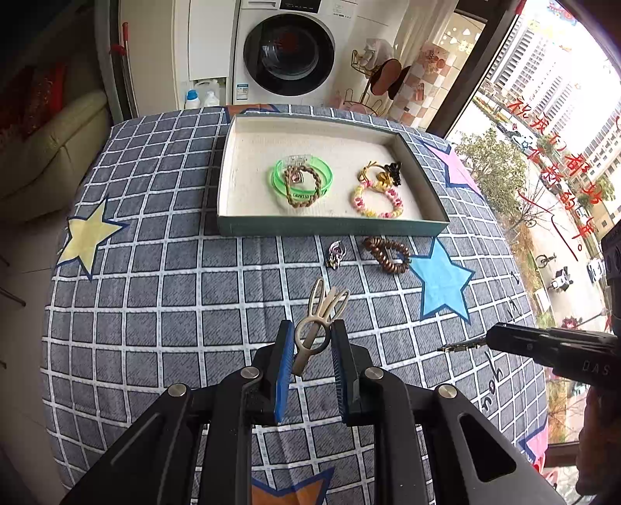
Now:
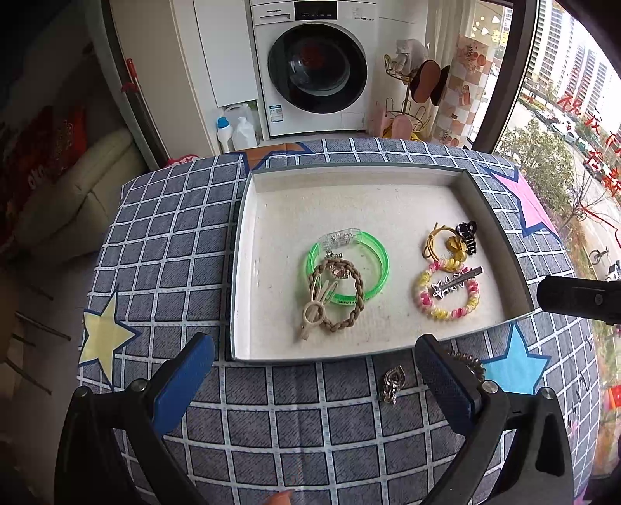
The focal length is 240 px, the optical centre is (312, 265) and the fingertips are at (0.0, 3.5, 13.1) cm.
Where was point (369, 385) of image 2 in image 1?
[317, 254]
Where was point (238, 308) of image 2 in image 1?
[223, 190]
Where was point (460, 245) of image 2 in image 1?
[388, 177]
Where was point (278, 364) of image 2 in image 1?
[248, 233]
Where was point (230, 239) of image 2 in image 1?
[213, 159]
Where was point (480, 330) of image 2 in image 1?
[404, 231]
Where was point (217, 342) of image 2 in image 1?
[199, 221]
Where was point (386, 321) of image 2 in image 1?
[329, 213]
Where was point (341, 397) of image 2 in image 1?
[296, 261]
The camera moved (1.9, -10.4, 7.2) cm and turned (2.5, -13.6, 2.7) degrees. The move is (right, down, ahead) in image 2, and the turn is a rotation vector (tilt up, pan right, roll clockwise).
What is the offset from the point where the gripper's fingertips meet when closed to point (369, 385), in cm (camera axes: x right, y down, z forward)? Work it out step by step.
Match in image 1: (317, 254)
Lens distortion: too large to triangulate
Depth by eye ~ 18.2 cm
Right of the camera ~ 4.8 cm
Down from the camera ~ 10.1 cm
Offset = (right, down, depth) - fingertips = (4.8, 10.1, 18.2) - (0.0, 3.5, 13.1) = (4.8, 6.6, 5.1) cm
Would the fingertips close on that exact spot? no
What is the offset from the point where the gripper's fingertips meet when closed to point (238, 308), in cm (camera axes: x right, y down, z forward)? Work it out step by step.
Match in image 1: (223, 190)
Lens distortion: too large to triangulate
Depth by eye ~ 19.8 cm
Right of the camera ~ -6.4 cm
Down from the camera ~ 3.6 cm
Offset = (right, down, depth) - fingertips = (-6.4, 3.6, 19.8) - (0.0, 3.5, 13.1) = (-6.4, 0.1, 6.7) cm
Would the fingertips close on that exact spot? no
